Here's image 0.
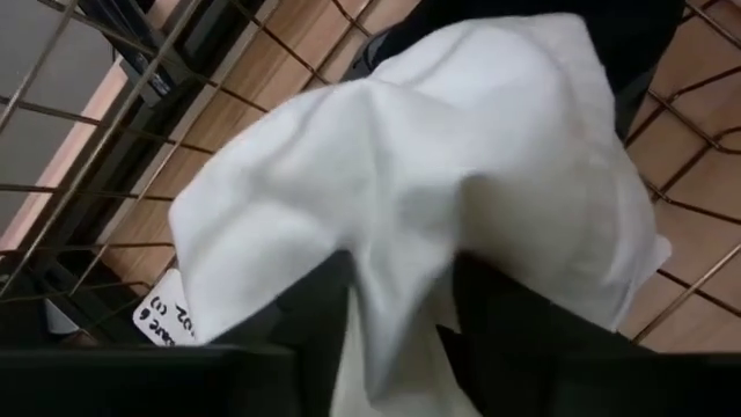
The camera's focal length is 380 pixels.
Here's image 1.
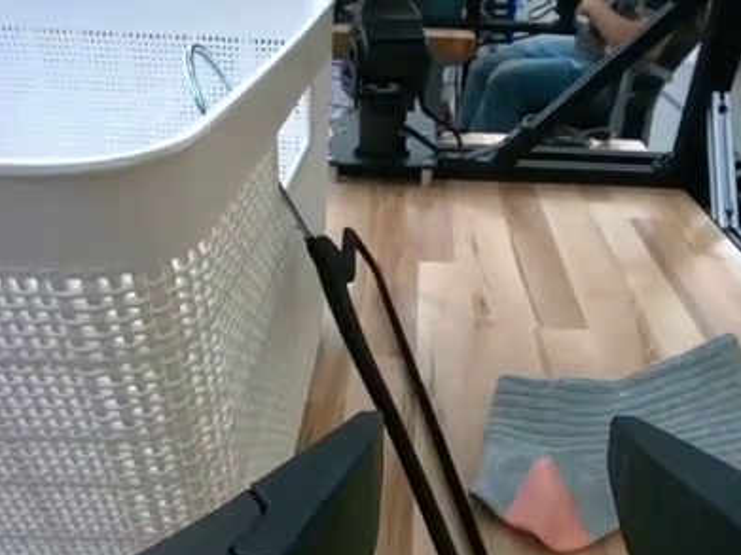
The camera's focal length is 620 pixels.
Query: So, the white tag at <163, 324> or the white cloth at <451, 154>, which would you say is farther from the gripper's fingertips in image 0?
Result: white tag
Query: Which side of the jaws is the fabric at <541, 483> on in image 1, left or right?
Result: right
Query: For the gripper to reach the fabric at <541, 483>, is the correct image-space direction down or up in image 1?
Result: down
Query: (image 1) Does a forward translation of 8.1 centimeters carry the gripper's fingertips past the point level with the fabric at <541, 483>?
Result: no
